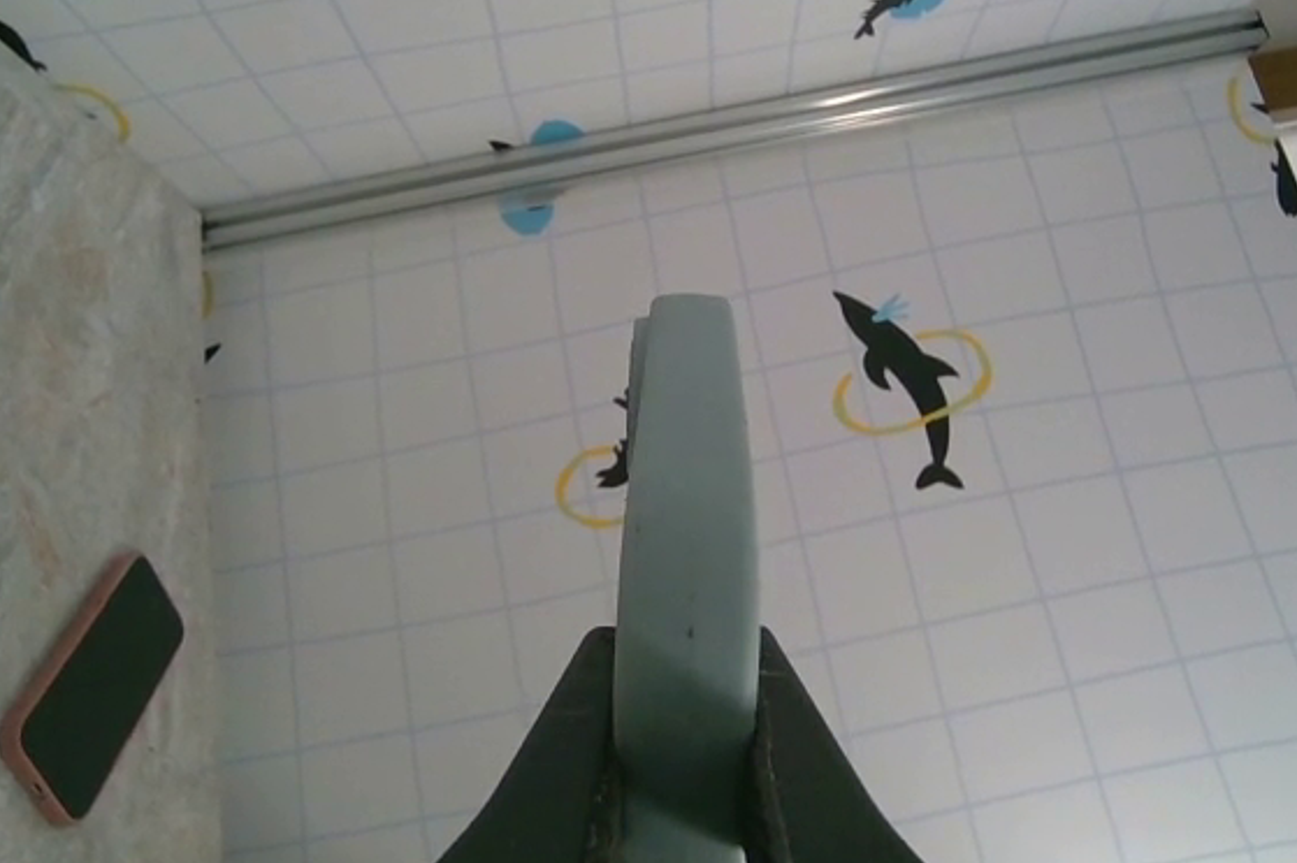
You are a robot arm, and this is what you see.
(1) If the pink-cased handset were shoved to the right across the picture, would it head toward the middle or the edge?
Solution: The middle.
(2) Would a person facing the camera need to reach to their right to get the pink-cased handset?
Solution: Yes.
